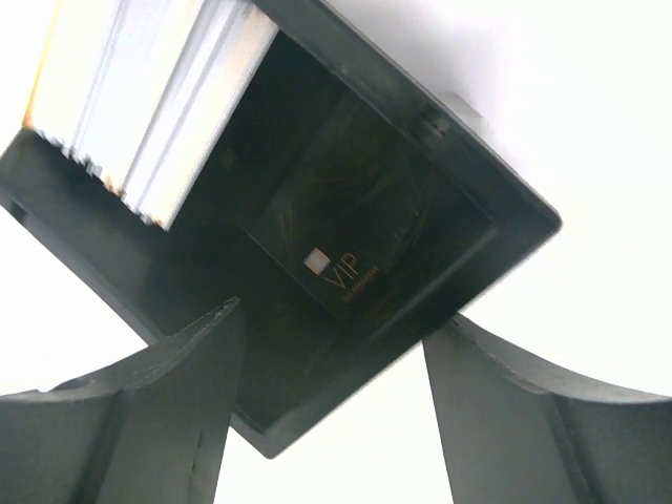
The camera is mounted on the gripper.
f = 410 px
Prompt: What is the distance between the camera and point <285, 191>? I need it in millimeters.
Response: 209 mm

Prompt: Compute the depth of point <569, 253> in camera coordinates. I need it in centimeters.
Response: 18.2 cm

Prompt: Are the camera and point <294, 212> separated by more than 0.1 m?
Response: yes

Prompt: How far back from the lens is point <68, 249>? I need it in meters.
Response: 0.157 m

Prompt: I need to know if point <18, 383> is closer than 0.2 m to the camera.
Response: no

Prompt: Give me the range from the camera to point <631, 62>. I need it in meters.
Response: 0.156 m

